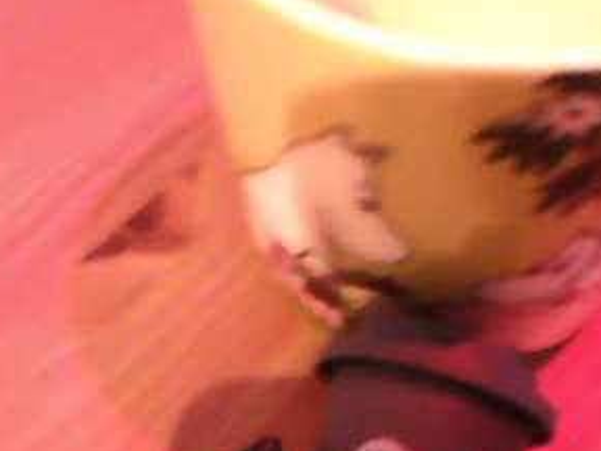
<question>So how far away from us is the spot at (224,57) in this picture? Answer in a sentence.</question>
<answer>That's 12.1 centimeters.</answer>
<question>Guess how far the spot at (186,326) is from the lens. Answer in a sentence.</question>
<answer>I'd say 17.1 centimeters.</answer>
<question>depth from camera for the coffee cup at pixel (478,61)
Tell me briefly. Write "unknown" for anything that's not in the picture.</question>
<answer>Depth: 9.6 centimeters.</answer>
